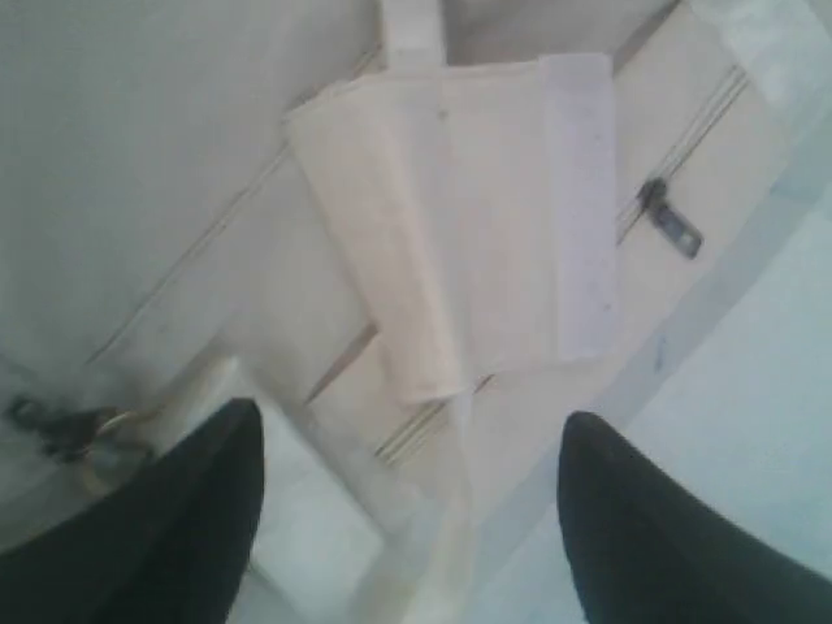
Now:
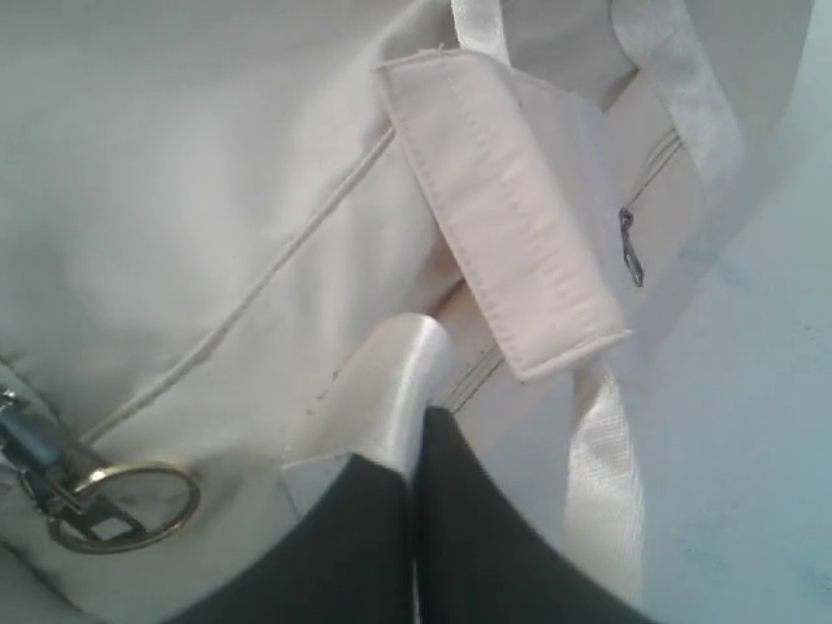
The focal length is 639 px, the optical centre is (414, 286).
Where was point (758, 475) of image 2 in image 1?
out of view
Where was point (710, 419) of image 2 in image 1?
[809, 385]
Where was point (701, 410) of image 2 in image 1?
[797, 374]
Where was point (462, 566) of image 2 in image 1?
on the gripper
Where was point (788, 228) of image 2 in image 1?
out of view
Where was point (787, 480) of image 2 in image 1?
out of view
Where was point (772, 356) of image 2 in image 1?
out of view
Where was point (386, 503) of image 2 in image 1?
on the gripper
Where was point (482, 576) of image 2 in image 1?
on the gripper
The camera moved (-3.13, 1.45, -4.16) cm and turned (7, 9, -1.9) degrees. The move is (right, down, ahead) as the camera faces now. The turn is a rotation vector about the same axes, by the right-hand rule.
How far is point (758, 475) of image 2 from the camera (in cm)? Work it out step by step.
Same point in image 1: out of view, so can't triangulate
Depth by eye ≈ 34.5 cm
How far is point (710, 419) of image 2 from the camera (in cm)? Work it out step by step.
Same point in image 1: (809, 385)
Lens distortion: small
Without the rotation = (809, 385) rotated by (-7, -9, 1.9) degrees = (685, 467)
Disparity in y = 467 - 419 = 48 px
Pixels from centre = 467 - 286 = 181 px
Depth = (focal length * move down - pixels from centre * move ahead) / disparity = (639 * 1.45 - 181 * (-4.16)) / 48 = (926.55 - (-752.96)) / 48 = 1679.51 / 48 = 35.0 cm
